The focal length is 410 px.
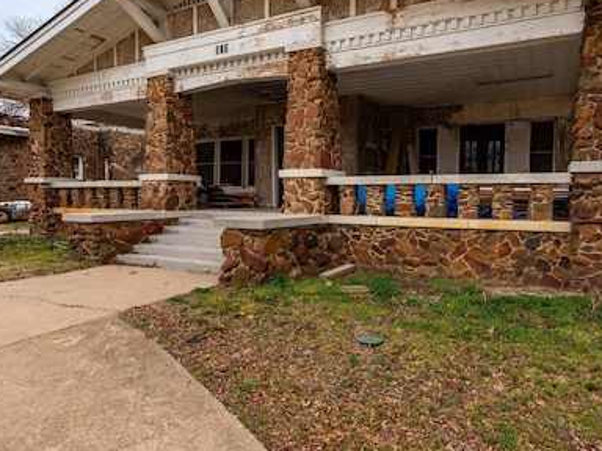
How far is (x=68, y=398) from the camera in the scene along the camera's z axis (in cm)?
297

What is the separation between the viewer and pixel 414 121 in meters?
10.1

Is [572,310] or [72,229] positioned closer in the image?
[572,310]

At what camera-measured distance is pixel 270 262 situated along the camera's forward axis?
5742mm

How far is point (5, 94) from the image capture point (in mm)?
11514

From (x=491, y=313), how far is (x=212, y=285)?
3.66m

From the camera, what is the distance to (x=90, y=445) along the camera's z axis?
2.41m

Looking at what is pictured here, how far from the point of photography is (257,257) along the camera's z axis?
5.68 m

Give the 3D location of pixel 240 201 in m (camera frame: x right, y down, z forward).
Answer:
(-1.55, -0.70, 11.68)

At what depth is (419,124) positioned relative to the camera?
10.0 m

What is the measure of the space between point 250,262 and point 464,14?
450 cm

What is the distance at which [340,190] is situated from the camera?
260 inches

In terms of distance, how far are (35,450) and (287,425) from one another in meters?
1.29

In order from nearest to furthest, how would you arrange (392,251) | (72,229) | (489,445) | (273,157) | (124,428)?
(489,445) → (124,428) → (392,251) → (72,229) → (273,157)

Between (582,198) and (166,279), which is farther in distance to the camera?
(166,279)

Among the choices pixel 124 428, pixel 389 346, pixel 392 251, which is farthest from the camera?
pixel 392 251

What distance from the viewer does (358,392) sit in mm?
2705

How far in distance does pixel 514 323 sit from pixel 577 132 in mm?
2648

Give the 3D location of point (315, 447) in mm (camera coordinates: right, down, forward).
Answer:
(102, 1173, 2210)

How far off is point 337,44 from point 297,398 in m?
5.48

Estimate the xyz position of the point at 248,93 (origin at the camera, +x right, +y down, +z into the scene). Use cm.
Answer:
(-115, -318, 992)

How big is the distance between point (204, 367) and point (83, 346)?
1232 mm

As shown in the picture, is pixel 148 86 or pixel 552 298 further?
pixel 148 86
